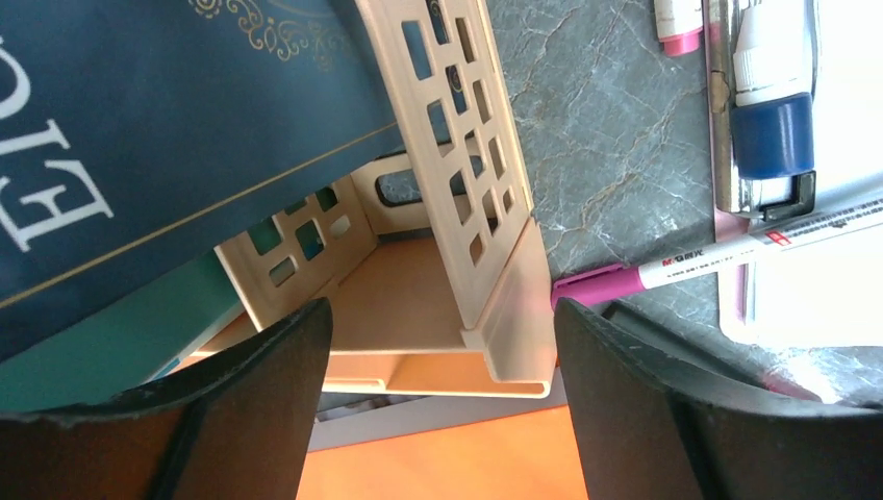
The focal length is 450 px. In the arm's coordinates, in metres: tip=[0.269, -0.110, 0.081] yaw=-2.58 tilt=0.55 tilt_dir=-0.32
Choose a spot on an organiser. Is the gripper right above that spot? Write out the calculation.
Organiser: pixel (439, 296)
Spot straight below the gripper: (442, 307)
Offset right in the image ≈ -0.006 m
Offset up in the image ≈ -0.004 m
Image right, in the arm's axes = (cos(yaw), sin(yaw)) = (cos(-2.58), sin(-2.58)) = (-0.846, -0.533)
Image up, in the arm's axes = (-sin(yaw), cos(yaw)) = (0.533, -0.846)
Move = offset right × image right + offset up × image up = -0.006 × (-0.846, -0.533) + (-0.004) × (0.533, -0.846) = (0.003, 0.007) m
Target = tip + move = (0.269, -0.110) + (0.003, 0.007) = (0.272, -0.103) m
Length of the move = √(0.003² + 0.007²) = 0.008 m
Lined up (within 0.02 m)? 0.008 < 0.02, so yes
